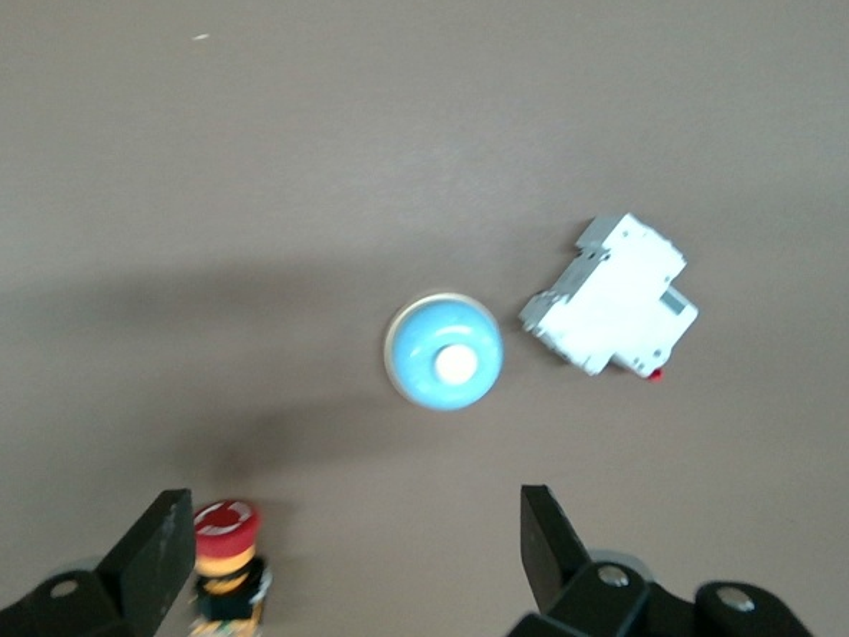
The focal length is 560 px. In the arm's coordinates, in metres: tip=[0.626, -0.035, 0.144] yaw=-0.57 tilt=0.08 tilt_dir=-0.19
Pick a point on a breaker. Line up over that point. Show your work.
Breaker: at (610, 316)
Where the gripper would land: (352, 378)
Gap right in the picture ≈ 0.133 m
Gap up in the picture ≈ 0.037 m
Picture right, in the arm's axes = (cos(yaw), sin(yaw)) = (cos(-0.57), sin(-0.57)) = (0.842, -0.540)
Picture up, in the arm's axes = (-sin(yaw), cos(yaw)) = (0.540, 0.842)
Move = gap right × picture right + gap up × picture up = 0.133 × (0.842, -0.540) + 0.037 × (0.540, 0.842) = (0.132, -0.041) m
Goal = tip + move = (0.626, -0.035) + (0.132, -0.041) = (0.758, -0.076) m
Length of the move = √(0.132² + (-0.041)²) = 0.138 m
Already lined up (within 0.02 m)? 0.138 ≥ 0.02, so no
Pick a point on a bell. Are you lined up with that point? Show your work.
Bell: at (445, 353)
Where the gripper would land: (352, 378)
Gap right in the picture ≈ 0.046 m
Gap up in the picture ≈ 0.020 m
Picture right, in the arm's axes = (cos(yaw), sin(yaw)) = (cos(-0.57), sin(-0.57)) = (0.842, -0.540)
Picture up, in the arm's axes = (-sin(yaw), cos(yaw)) = (0.540, 0.842)
Move = gap right × picture right + gap up × picture up = 0.046 × (0.842, -0.540) + 0.020 × (0.540, 0.842) = (0.050, -0.008) m
Goal = tip + move = (0.626, -0.035) + (0.050, -0.008) = (0.676, -0.043) m
Length of the move = √(0.050² + (-0.008)²) = 0.051 m
Lined up (within 0.02 m)? 0.051 ≥ 0.02, so no
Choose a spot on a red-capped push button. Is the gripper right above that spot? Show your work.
Red-capped push button: at (225, 550)
Where the gripper would land: (352, 378)
Gap right in the picture ≈ -0.067 m
Gap up in the picture ≈ -0.081 m
Picture right, in the arm's axes = (cos(yaw), sin(yaw)) = (cos(-0.57), sin(-0.57)) = (0.842, -0.540)
Picture up, in the arm's axes = (-sin(yaw), cos(yaw)) = (0.540, 0.842)
Move = gap right × picture right + gap up × picture up = -0.067 × (0.842, -0.540) + (-0.081) × (0.540, 0.842) = (-0.100, -0.032) m
Goal = tip + move = (0.626, -0.035) + (-0.100, -0.032) = (0.526, -0.067) m
Length of the move = √((-0.100)² + (-0.032)²) = 0.105 m
Lined up (within 0.02 m)? 0.105 ≥ 0.02, so no
